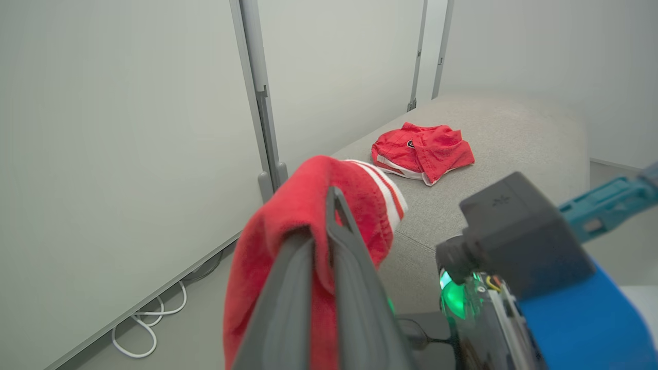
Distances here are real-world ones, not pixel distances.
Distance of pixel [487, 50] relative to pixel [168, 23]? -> 1387 millimetres.
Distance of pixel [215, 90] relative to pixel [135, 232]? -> 384 millimetres.
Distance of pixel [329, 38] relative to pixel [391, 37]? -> 454 millimetres.
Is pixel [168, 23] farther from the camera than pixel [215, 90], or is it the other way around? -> Pixel [215, 90].
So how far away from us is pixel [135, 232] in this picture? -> 567 millimetres.
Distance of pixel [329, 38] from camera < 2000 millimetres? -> Yes.
